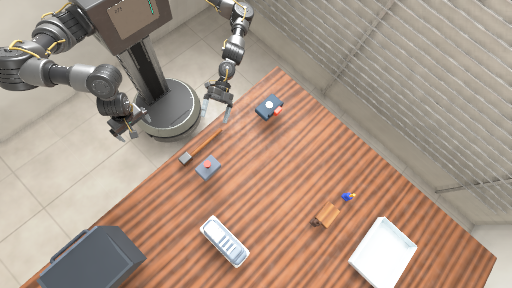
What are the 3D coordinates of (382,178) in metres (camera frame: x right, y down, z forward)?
(0.797, 0.217, 1.567)

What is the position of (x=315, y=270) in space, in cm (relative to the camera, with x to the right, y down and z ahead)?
(32.2, 68.4, 134.5)

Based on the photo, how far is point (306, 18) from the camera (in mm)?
2051

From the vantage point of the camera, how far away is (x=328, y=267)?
1.359 meters

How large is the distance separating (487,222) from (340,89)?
176.1 centimetres

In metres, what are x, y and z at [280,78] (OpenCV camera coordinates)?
(0.168, -0.448, 1.703)

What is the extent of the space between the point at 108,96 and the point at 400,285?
1668 mm

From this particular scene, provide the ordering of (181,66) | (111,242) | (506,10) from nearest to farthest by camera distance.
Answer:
(111,242) → (506,10) → (181,66)

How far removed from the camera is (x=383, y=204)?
1514mm

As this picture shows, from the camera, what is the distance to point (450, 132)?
6.139 feet

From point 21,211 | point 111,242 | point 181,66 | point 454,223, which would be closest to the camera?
point 111,242

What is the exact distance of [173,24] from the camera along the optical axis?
2549mm

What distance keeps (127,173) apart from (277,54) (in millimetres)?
1874

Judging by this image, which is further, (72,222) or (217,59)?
(217,59)

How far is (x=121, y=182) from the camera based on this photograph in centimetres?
205.6

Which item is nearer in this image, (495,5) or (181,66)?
(495,5)

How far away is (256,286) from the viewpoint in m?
1.284

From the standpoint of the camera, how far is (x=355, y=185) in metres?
1.529

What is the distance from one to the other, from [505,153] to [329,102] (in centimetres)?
137.3

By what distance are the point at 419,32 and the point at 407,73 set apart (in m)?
0.313

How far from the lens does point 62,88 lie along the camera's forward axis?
6.903 feet

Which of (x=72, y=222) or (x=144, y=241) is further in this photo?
(x=72, y=222)

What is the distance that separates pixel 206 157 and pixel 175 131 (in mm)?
694
